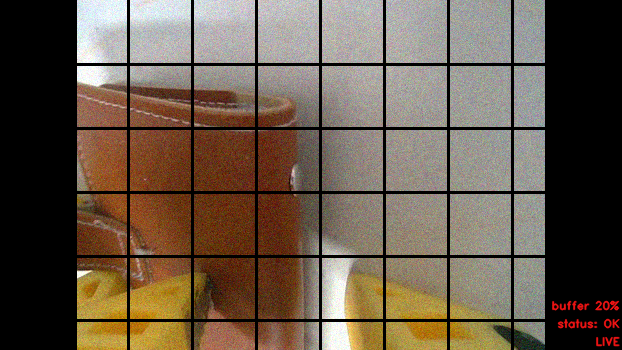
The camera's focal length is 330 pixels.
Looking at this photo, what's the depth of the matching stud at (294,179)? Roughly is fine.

3 inches.

